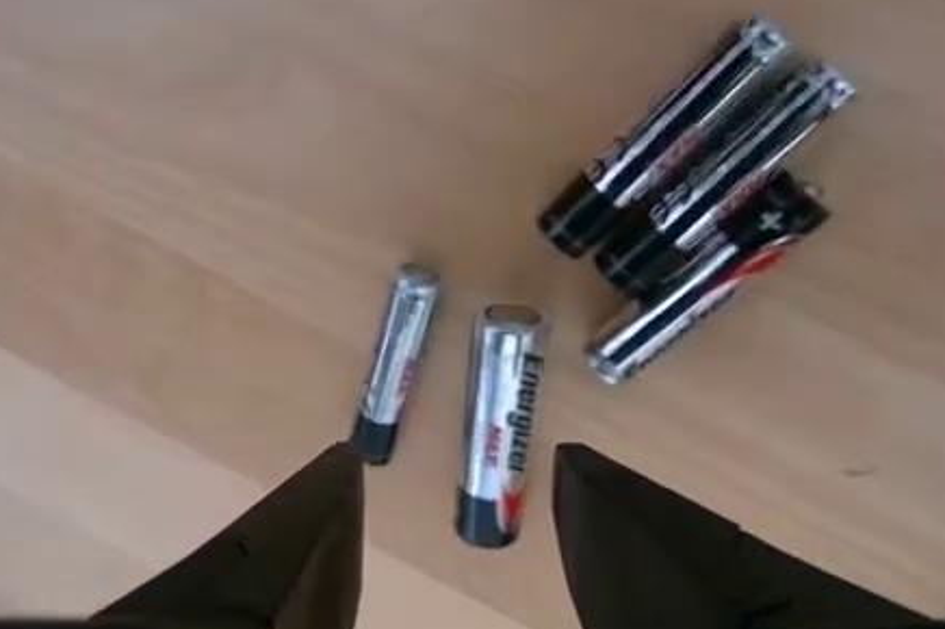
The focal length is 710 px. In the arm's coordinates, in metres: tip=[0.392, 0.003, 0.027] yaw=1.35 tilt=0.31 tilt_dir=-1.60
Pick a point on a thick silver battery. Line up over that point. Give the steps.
Thick silver battery: at (503, 421)
Going straight down, the gripper lands at: (501, 410)
Gap right in the image ≈ 0.000 m
Gap up in the image ≈ -0.002 m
Image right, in the arm's axes = (cos(yaw), sin(yaw)) = (cos(1.35), sin(1.35)) = (0.219, 0.976)
Image up, in the arm's axes = (-sin(yaw), cos(yaw)) = (-0.976, 0.219)
Move = gap right · image right + gap up · image up = 0.000 · (0.219, 0.976) + (-0.002) · (-0.976, 0.219) = (0.002, 0.000) m
New position = tip + move = (0.392, 0.003) + (0.002, 0.000) = (0.394, 0.003) m
Length of the move = √(0.002² + 0.000²) = 0.002 m
Lined up already (within 0.02 m)? 0.002 < 0.02, so yes
